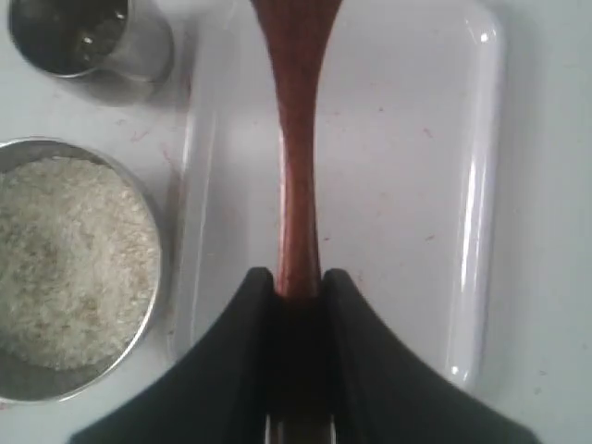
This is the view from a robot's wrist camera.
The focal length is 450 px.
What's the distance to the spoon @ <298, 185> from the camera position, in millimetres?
102
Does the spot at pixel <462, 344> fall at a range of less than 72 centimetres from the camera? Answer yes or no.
yes
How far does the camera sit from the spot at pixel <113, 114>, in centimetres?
32.0
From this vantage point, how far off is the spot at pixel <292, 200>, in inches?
4.0
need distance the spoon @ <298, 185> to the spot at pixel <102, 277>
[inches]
8.1
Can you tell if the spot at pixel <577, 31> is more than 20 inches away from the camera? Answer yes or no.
no
